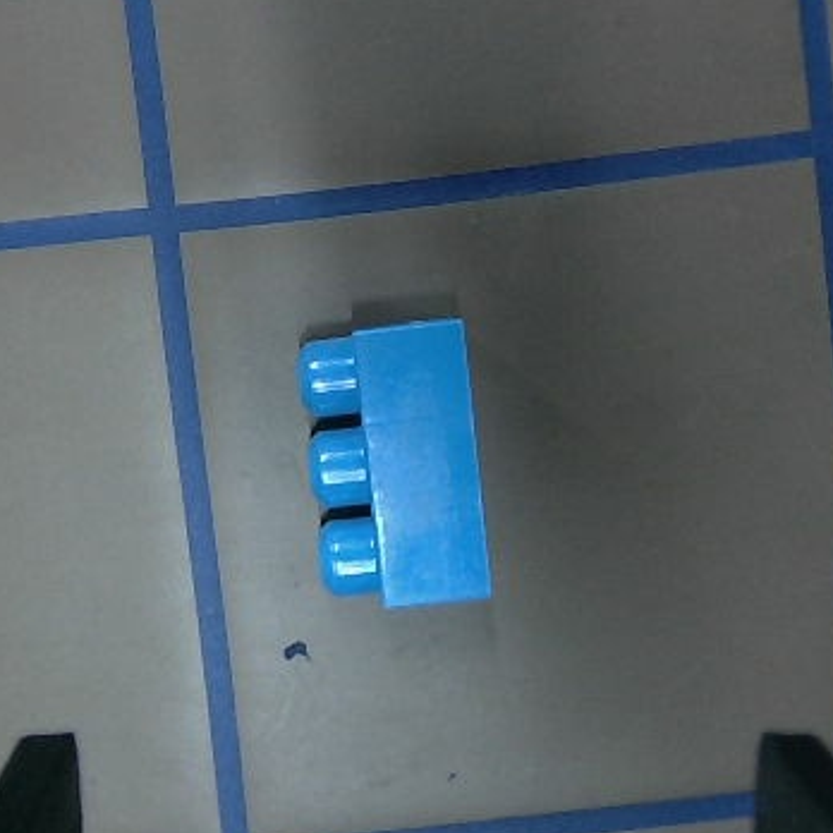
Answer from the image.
Question: How long do you think the blue block near (x=398, y=470) is?
1: 0.094 m
2: 0.058 m
Answer: 1

Question: Compared to 0.09 m, is the blue block near (x=398, y=470) wider?
1: No
2: Yes
Answer: 1

Question: I want to know how far the blue block near (x=398, y=470) is from the camera.
1: 0.139 m
2: 0.374 m
3: 0.228 m
4: 0.085 m
Answer: 2

